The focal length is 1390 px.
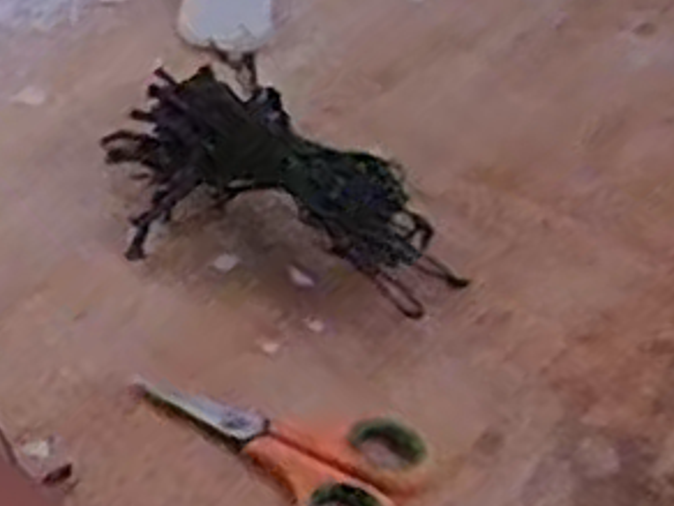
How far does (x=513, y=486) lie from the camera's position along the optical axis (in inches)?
21.43

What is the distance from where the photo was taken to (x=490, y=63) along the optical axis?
74.1 cm

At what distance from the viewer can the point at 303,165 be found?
23.75 inches

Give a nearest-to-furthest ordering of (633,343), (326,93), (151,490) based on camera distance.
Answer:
1. (151,490)
2. (633,343)
3. (326,93)

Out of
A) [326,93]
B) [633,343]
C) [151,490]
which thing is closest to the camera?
[151,490]

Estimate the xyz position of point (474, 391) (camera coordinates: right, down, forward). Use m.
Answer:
(0.054, 0.054, 0.574)

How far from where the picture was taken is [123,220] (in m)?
0.620

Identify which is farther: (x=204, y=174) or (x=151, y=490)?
(x=204, y=174)

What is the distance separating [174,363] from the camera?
1.873 ft

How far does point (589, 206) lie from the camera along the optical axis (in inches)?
26.09

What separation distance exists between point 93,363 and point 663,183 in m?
0.282

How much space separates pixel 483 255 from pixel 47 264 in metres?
0.194

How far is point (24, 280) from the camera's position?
59.7 centimetres

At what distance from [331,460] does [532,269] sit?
14.4 centimetres

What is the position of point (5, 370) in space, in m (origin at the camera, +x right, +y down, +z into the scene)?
(-0.134, 0.048, 0.558)

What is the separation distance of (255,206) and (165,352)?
8.0cm

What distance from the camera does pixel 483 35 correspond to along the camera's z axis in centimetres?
75.0

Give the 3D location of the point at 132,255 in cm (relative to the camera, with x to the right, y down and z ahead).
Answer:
(-9.0, 0.1, 61.4)

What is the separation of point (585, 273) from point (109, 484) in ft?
0.760

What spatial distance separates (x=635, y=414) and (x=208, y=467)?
0.567 ft

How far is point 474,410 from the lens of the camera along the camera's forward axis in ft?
1.858

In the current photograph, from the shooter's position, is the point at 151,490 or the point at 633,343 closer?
the point at 151,490

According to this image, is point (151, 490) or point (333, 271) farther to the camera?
point (333, 271)
